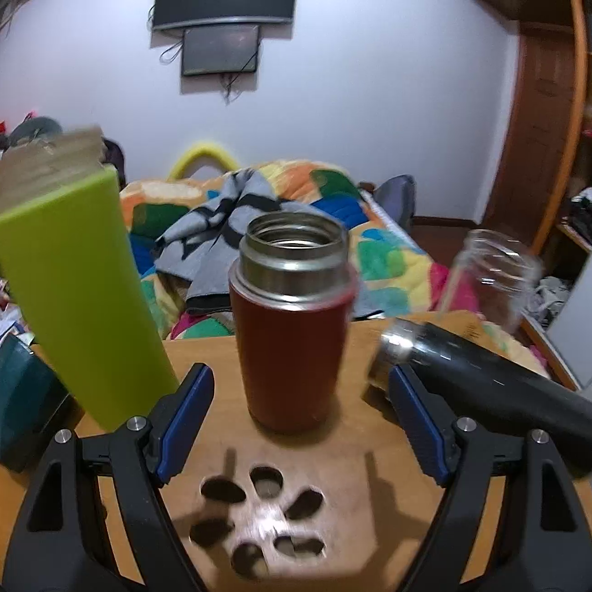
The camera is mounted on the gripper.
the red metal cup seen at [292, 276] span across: 52 millimeters
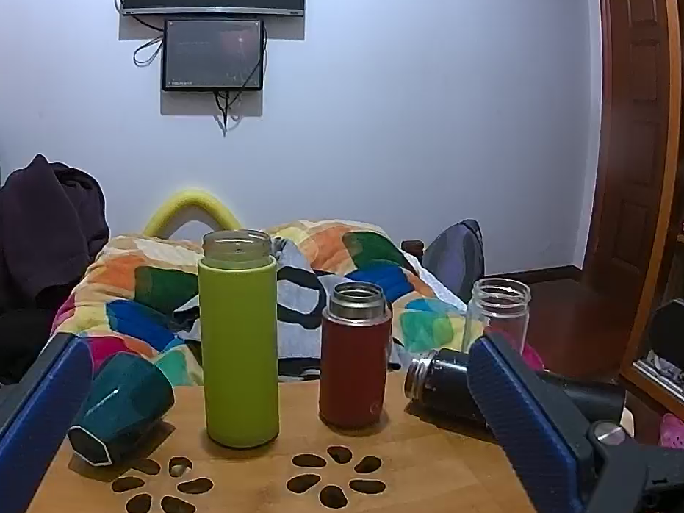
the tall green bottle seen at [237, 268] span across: 58 millimeters
